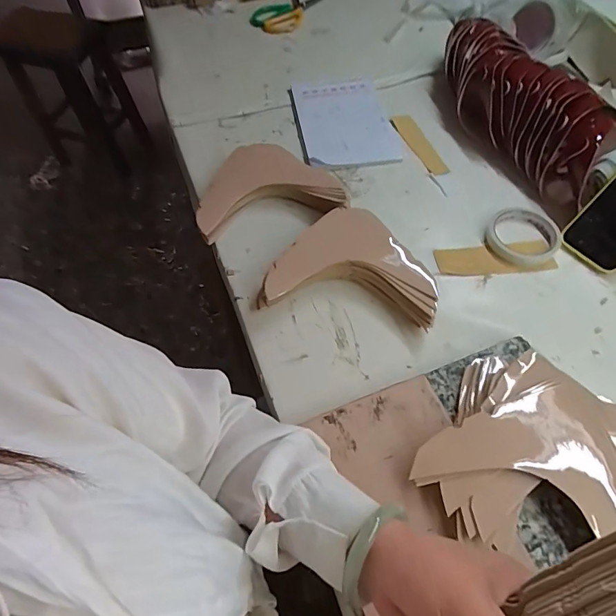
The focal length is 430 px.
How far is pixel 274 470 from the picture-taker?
0.318 m

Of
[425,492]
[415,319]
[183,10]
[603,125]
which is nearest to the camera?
[425,492]

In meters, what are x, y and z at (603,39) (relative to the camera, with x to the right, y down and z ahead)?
(0.535, -0.485, 0.771)

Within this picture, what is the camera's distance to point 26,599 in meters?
0.170

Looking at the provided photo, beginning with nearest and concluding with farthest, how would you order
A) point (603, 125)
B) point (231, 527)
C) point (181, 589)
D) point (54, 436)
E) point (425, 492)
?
point (54, 436) < point (181, 589) < point (231, 527) < point (425, 492) < point (603, 125)

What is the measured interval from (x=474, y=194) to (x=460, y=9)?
18.62 inches

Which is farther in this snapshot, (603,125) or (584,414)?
(603,125)

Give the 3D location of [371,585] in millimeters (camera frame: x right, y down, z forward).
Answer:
(40, 172, 265)

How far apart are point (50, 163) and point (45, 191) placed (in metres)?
0.137

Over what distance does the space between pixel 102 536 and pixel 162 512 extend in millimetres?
45

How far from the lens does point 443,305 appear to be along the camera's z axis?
49.9cm

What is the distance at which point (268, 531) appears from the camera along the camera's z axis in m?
0.296

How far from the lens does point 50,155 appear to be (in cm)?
181.5

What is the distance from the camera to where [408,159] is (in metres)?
0.648

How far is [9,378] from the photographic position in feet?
0.627

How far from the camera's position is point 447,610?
0.743 feet

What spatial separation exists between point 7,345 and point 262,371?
30.9 centimetres

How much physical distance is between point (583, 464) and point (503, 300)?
21.3 cm

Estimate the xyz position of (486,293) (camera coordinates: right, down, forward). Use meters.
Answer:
(0.223, -0.019, 0.532)

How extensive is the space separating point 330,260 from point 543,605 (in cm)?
37.5

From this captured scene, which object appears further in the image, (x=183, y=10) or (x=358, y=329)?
(x=183, y=10)

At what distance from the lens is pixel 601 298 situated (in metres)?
0.522
